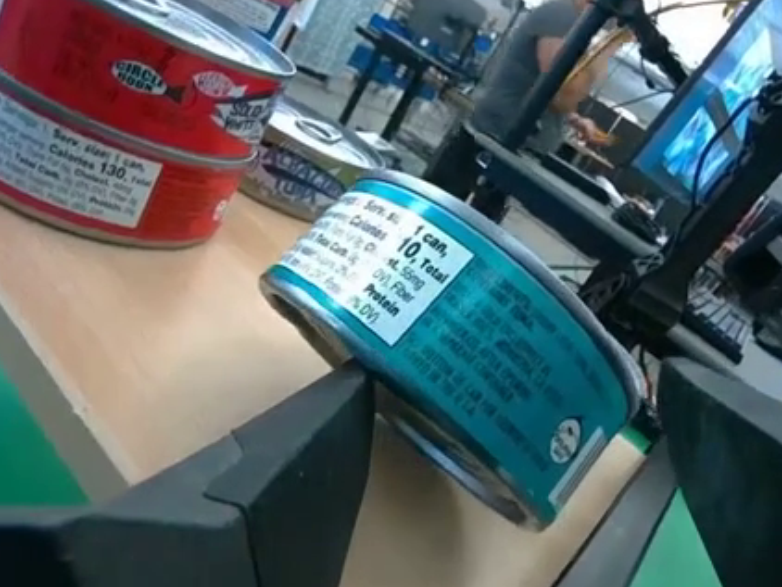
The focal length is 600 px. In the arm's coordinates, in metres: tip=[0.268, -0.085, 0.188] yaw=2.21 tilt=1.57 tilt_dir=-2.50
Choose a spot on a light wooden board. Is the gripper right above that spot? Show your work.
Light wooden board: pixel (17, 326)
Spot straight below the gripper: (520, 382)
Gap right in the picture ≈ -0.089 m
Gap up in the picture ≈ 0.021 m
Picture right, in the arm's axes = (cos(yaw), sin(yaw)) = (cos(2.21), sin(2.21)) = (-0.597, 0.803)
Picture up, in the arm's axes = (-sin(yaw), cos(yaw)) = (-0.803, -0.597)
Move = gap right × picture right + gap up × picture up = -0.089 × (-0.597, 0.803) + 0.021 × (-0.803, -0.597) = (0.036, -0.084) m
Target = tip + move = (0.268, -0.085) + (0.036, -0.084) = (0.304, -0.169) m
Length of the move = √(0.036² + (-0.084)²) = 0.091 m
Lined up (within 0.02 m)? 0.091 ≥ 0.02, so no
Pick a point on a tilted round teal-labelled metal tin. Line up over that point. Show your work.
Tilted round teal-labelled metal tin: pixel (458, 339)
Spot straight below the gripper: (520, 382)
Gap right in the picture ≈ -0.016 m
Gap up in the picture ≈ -0.006 m, after correcting for the viewing angle (in raw pixels, the point is above the landing spot)
Picture right, in the arm's axes = (cos(yaw), sin(yaw)) = (cos(2.21), sin(2.21)) = (-0.597, 0.803)
Picture up, in the arm's axes = (-sin(yaw), cos(yaw)) = (-0.803, -0.597)
Move = gap right × picture right + gap up × picture up = -0.016 × (-0.597, 0.803) + (-0.006) × (-0.803, -0.597) = (0.014, -0.009) m
Target = tip + move = (0.268, -0.085) + (0.014, -0.009) = (0.282, -0.094) m
Length of the move = √(0.014² + (-0.009)²) = 0.017 m
Lined up before the move (within 0.02 m)? 0.017 < 0.02, so yes
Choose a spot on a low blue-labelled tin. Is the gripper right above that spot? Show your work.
Low blue-labelled tin: pixel (312, 158)
Spot straight below the gripper: (520, 382)
Gap right in the picture ≈ -0.072 m
Gap up in the picture ≈ 0.167 m
Picture right, in the arm's axes = (cos(yaw), sin(yaw)) = (cos(2.21), sin(2.21)) = (-0.597, 0.803)
Picture up, in the arm's axes = (-sin(yaw), cos(yaw)) = (-0.803, -0.597)
Move = gap right × picture right + gap up × picture up = -0.072 × (-0.597, 0.803) + 0.167 × (-0.803, -0.597) = (-0.091, -0.158) m
Target = tip + move = (0.268, -0.085) + (-0.091, -0.158) = (0.177, -0.243) m
Length of the move = √((-0.091)² + (-0.158)²) = 0.182 m
Lined up (within 0.02 m)? 0.182 ≥ 0.02, so no
